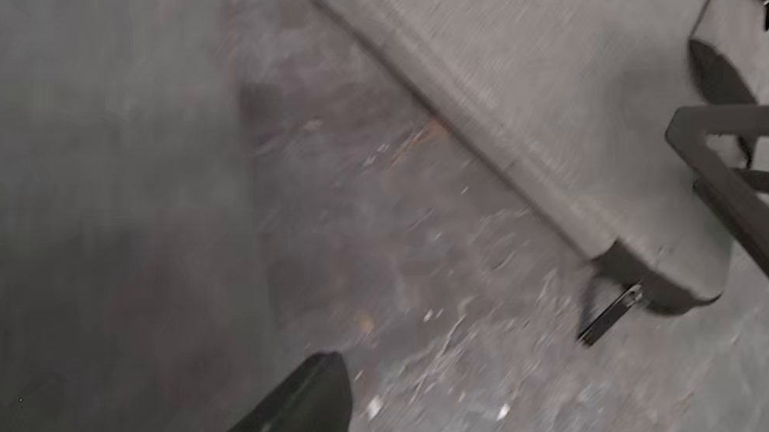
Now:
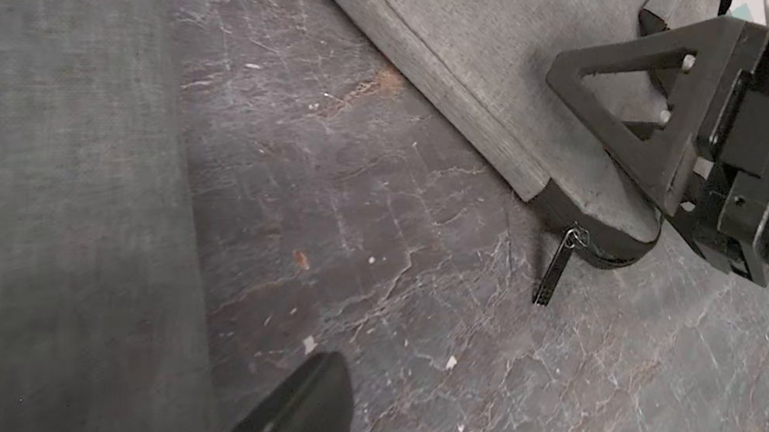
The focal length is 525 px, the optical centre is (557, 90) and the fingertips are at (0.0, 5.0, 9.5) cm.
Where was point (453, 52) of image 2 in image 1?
[519, 122]
